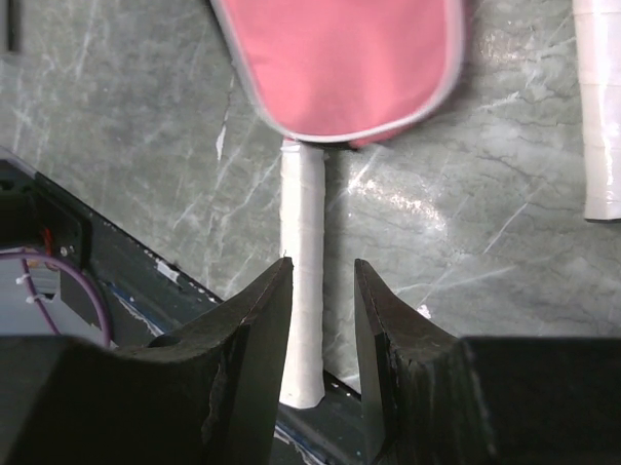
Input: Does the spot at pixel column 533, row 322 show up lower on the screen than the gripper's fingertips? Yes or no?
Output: yes
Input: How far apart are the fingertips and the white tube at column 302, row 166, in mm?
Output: 88 mm
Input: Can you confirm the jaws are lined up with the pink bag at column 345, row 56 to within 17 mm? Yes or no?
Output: no
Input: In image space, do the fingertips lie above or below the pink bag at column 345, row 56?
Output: below
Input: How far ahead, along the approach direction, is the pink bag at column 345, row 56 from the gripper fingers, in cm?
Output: 10.2 cm
